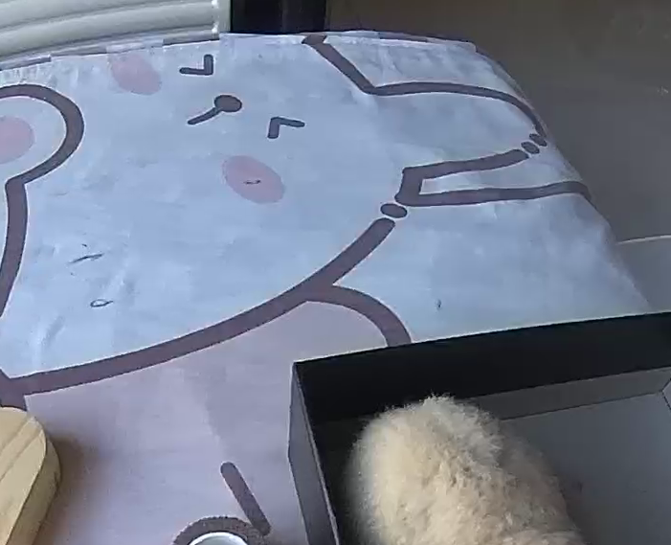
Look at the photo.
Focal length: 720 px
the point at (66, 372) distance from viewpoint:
32.0 cm
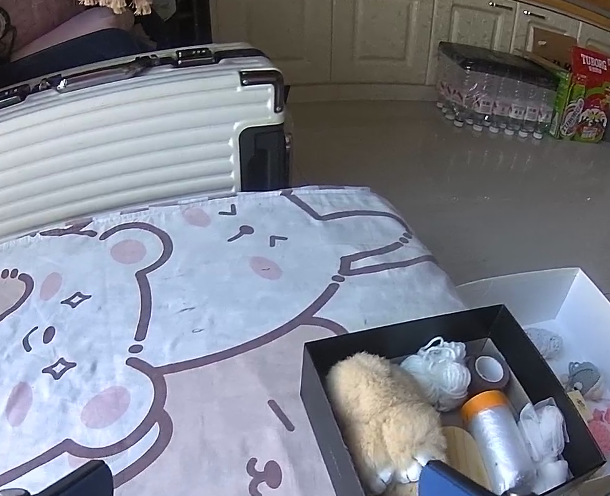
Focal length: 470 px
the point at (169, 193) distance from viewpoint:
63.2 cm
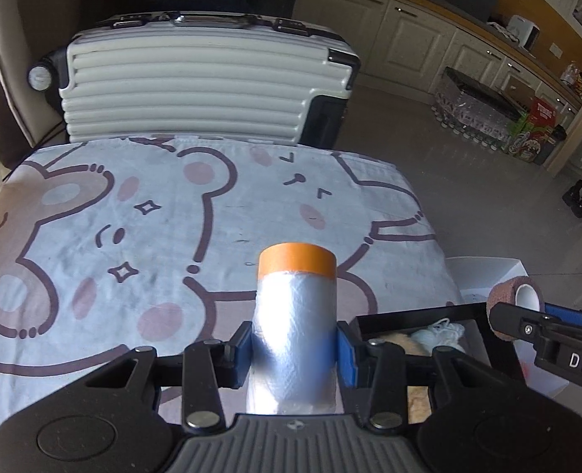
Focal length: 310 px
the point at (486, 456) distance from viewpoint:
4.0 cm
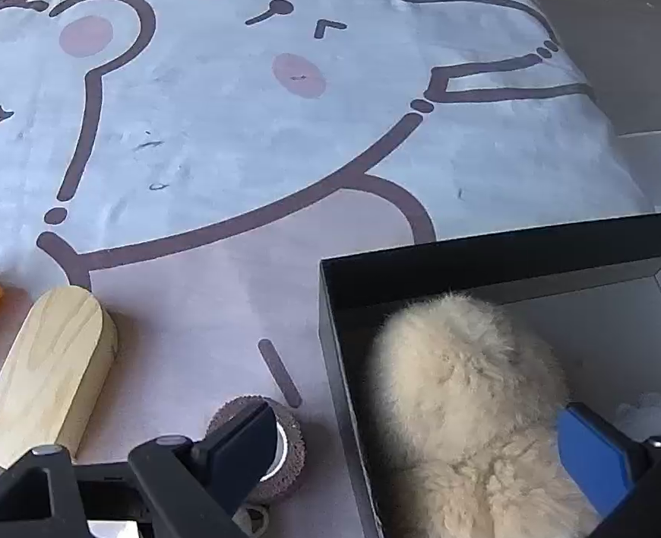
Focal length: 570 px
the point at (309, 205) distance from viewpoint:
30.7 cm
